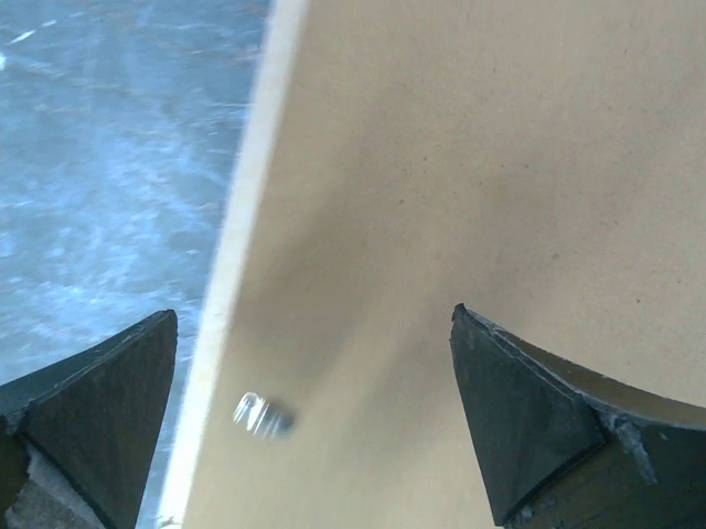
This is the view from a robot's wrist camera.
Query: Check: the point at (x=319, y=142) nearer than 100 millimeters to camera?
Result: no
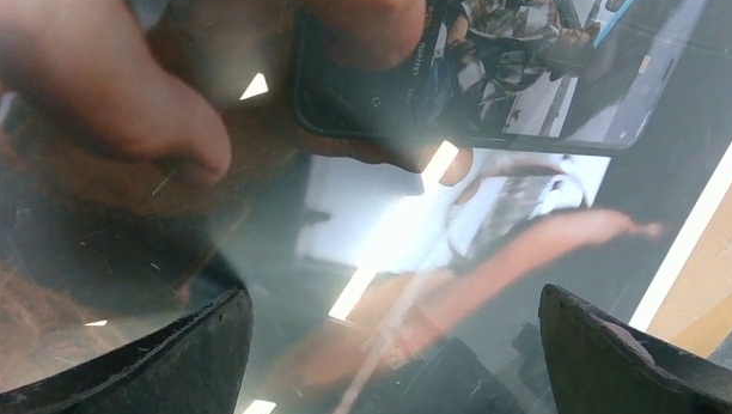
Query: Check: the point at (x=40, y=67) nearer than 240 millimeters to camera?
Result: yes
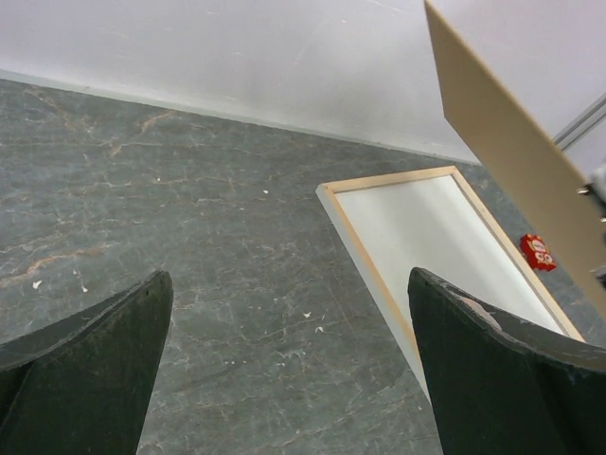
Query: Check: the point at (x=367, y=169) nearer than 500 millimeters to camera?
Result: no
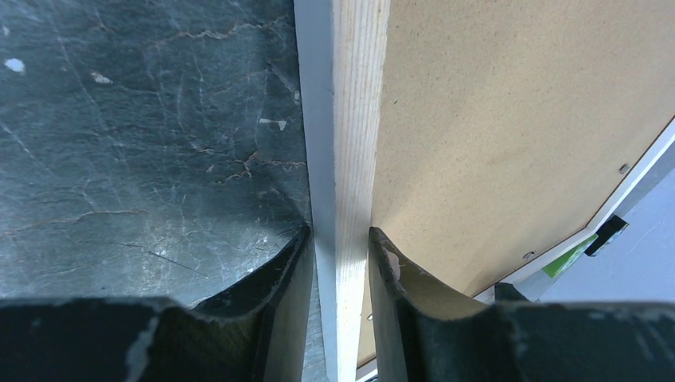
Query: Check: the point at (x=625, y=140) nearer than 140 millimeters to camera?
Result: no
